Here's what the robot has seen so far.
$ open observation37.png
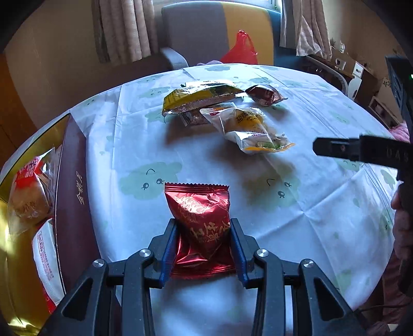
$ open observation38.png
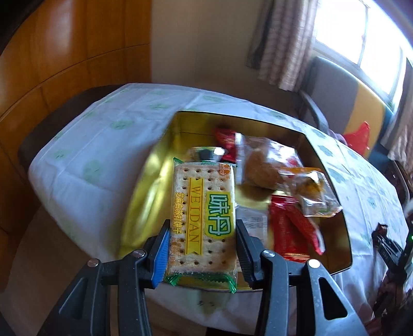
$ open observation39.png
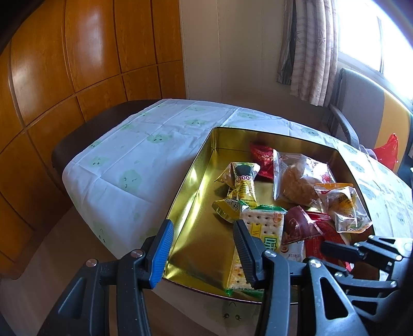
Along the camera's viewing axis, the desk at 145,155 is 34 cm out.
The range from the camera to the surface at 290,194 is 21 cm.
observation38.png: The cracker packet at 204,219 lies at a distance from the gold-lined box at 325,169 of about 24 cm.
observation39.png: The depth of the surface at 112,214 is 23 cm.
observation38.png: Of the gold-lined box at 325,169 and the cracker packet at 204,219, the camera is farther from the gold-lined box.
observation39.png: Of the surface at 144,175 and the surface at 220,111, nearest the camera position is the surface at 144,175.
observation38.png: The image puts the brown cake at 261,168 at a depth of 22 cm.
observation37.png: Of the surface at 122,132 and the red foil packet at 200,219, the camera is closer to the red foil packet at 200,219.
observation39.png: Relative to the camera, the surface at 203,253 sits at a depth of 18 cm.
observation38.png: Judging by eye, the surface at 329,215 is 16 cm from the camera.
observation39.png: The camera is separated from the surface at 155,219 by 22 cm.
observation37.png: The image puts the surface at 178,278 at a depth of 10 cm.
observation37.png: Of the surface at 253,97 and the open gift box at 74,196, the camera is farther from the surface at 253,97.
